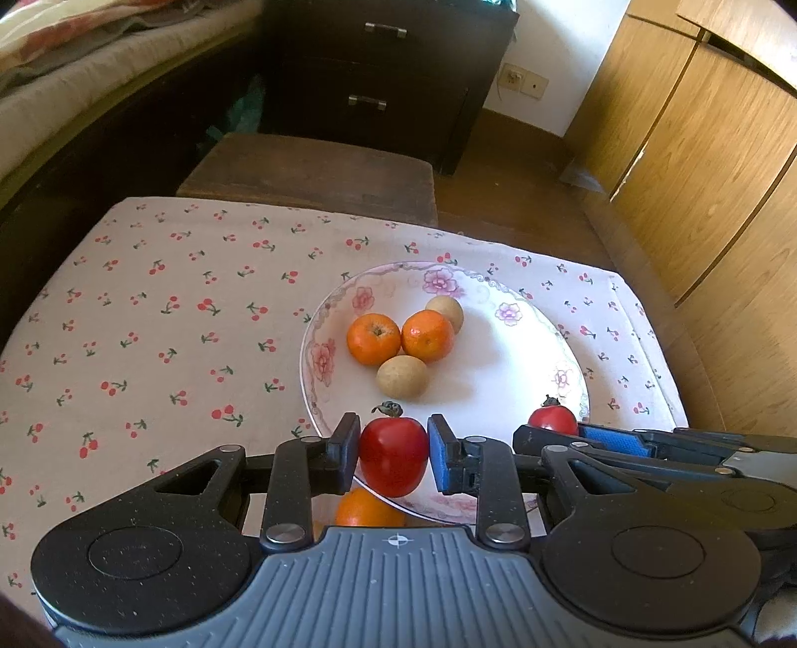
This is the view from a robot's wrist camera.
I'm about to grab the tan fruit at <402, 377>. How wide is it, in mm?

31

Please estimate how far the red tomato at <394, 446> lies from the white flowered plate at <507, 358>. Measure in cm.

15.6

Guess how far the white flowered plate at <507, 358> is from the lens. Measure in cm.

26.5

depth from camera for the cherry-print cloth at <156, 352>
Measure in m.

0.207

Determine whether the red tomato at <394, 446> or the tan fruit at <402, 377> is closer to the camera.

red tomato

